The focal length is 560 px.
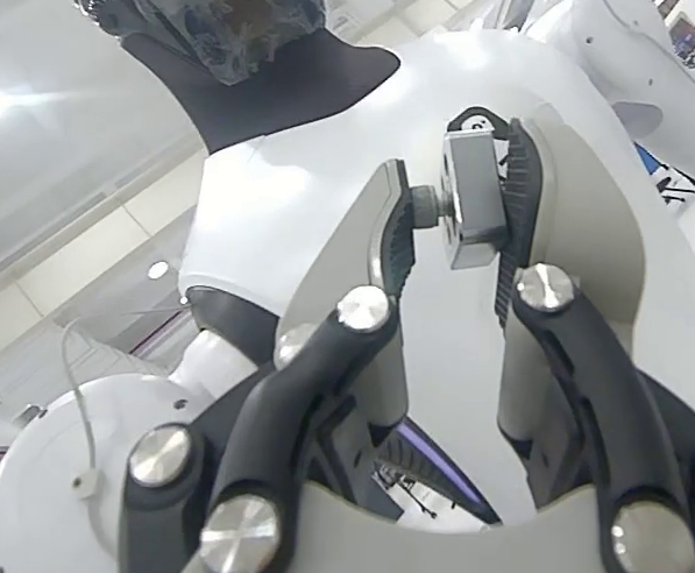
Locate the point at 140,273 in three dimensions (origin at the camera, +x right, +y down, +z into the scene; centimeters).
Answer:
(-148.7, -10.9, 441.5)

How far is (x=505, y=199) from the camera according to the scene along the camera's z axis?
11.6cm

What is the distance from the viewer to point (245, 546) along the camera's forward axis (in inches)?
2.59

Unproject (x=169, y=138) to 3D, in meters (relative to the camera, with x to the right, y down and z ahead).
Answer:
(-1.306, -1.102, 4.256)

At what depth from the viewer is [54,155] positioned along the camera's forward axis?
149.15 inches

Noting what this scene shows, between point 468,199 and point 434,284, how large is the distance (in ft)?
0.560

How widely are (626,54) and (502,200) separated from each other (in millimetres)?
419

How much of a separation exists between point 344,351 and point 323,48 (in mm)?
350

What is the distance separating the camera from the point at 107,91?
3.610 meters

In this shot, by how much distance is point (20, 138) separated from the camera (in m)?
3.531

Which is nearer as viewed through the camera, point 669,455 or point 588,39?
point 669,455

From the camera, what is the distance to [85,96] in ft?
11.642

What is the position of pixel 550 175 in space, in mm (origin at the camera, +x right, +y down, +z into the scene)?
(39, -20, 101)

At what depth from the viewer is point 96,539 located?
0.985 ft

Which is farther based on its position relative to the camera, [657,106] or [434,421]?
[657,106]

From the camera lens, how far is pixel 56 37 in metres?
3.122

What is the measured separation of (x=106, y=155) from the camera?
4.040 m

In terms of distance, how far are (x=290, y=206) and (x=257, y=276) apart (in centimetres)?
4.3

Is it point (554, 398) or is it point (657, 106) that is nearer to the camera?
point (554, 398)

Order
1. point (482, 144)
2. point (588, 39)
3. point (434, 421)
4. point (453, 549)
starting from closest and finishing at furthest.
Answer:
point (453, 549)
point (482, 144)
point (434, 421)
point (588, 39)

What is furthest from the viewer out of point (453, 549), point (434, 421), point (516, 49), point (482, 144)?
point (516, 49)

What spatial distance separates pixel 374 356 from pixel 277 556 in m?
0.031

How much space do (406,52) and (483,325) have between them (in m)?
0.197
